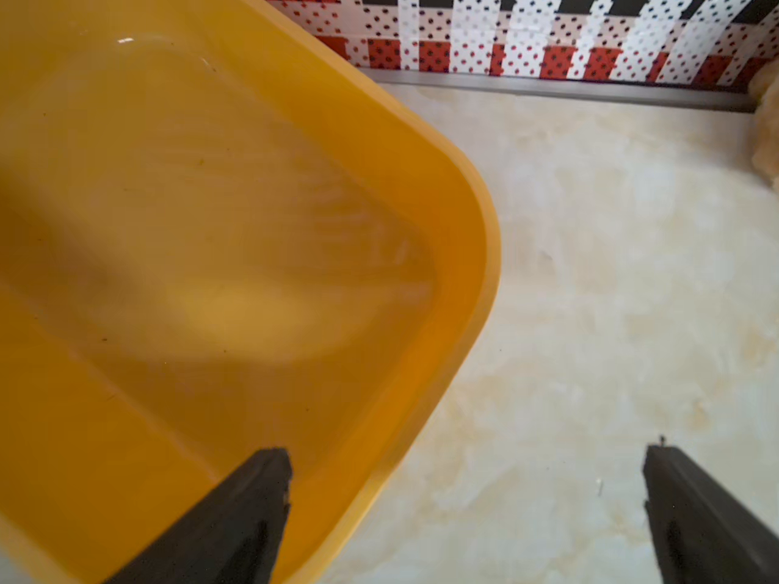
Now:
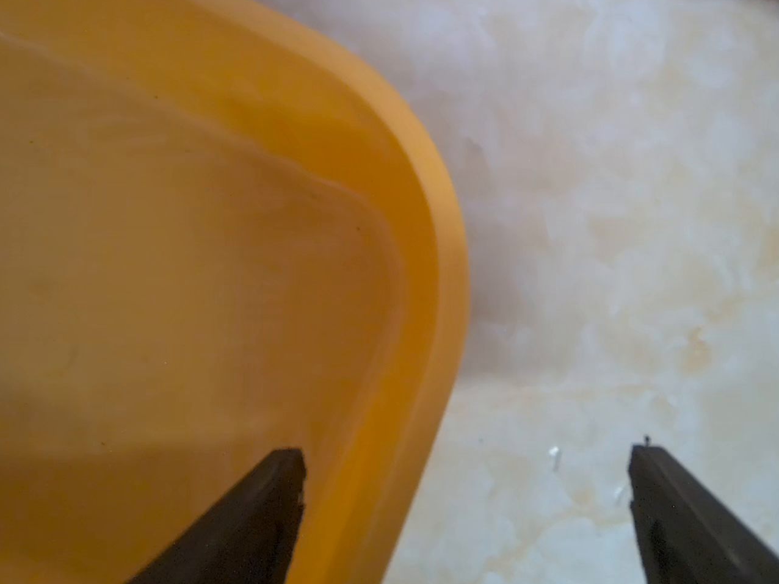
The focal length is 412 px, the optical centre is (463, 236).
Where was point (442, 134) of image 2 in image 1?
[526, 246]
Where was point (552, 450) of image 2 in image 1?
[598, 480]
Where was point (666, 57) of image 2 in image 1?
[675, 206]
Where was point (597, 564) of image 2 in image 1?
[629, 570]
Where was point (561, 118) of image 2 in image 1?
[605, 242]
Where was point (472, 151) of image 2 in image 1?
[545, 259]
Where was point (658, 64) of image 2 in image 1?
[670, 211]
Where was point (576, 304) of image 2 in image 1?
[614, 373]
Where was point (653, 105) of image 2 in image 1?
[667, 238]
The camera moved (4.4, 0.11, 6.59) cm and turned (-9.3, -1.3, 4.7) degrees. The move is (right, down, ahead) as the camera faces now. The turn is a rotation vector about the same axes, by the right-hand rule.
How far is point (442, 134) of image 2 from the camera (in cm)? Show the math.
Same point in image 1: (526, 246)
Lens distortion: small
Without the rotation = (526, 246) rotated by (9.3, 1.3, -4.7) degrees = (534, 173)
Shift in x = 534 − 442 = 92 px
Pixels from centre = 534 − 463 = 71 px
Depth = (focal length × move right − pixels from centre × move ahead) ÷ shift = (412 × 4.4 − 71 × 6.59) ÷ 92 = (1812.8 − 467.89) ÷ 92 = 1344.91 ÷ 92 = 14.6 cm
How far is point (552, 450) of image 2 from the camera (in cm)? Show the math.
Same point in image 1: (598, 480)
Lens distortion: small, but non-square pixels can throw off triangulation
Depth ≈ 13.7 cm
